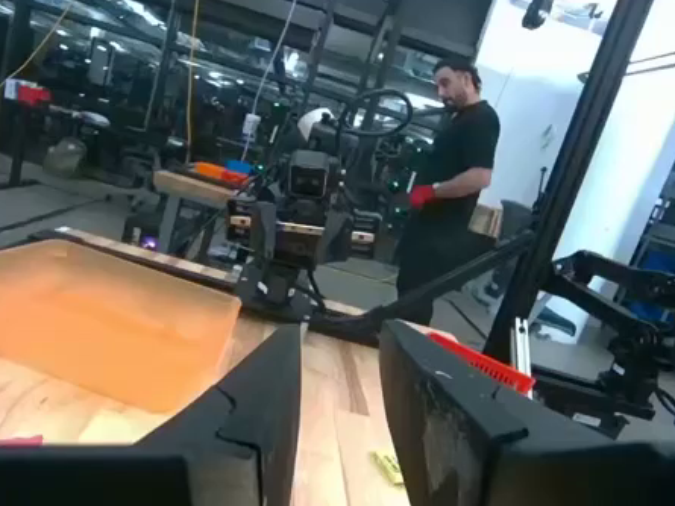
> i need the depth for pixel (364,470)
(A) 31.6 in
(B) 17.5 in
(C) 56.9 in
(B) 17.5 in
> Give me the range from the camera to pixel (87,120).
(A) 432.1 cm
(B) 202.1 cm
(A) 432.1 cm
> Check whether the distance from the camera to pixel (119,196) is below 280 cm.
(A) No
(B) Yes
(A) No
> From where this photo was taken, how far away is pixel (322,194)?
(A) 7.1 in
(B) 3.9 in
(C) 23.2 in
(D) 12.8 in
(C) 23.2 in
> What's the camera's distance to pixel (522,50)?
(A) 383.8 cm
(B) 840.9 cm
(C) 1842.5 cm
(A) 383.8 cm
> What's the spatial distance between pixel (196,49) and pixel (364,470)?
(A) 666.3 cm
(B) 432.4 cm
(B) 432.4 cm
